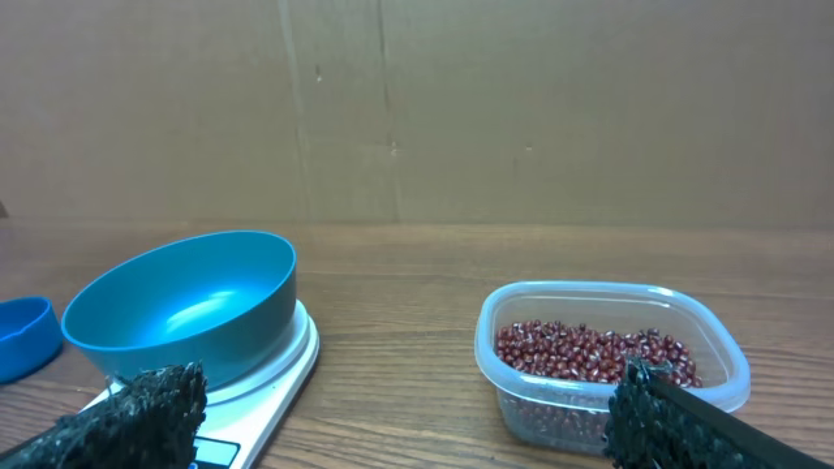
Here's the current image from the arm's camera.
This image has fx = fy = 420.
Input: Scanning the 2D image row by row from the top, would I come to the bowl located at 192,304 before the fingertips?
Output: Yes.
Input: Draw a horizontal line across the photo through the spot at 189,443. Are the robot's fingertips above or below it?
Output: In the photo, the robot's fingertips are above the spot at 189,443.
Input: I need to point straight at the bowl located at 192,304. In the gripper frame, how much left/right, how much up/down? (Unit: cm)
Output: The in-plane displacement from the gripper axis to the bowl located at 192,304 amounts to 21.0 centimetres to the left and 15.4 centimetres down.
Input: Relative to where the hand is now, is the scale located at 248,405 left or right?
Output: Pretty sure it's left.
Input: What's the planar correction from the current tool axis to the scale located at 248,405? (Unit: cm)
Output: Shift 12.4 centimetres to the left and 17.7 centimetres down.
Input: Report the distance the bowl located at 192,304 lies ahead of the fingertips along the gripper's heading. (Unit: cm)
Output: 25.8 centimetres or so.
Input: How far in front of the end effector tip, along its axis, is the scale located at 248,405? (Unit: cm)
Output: About 15.9 centimetres.
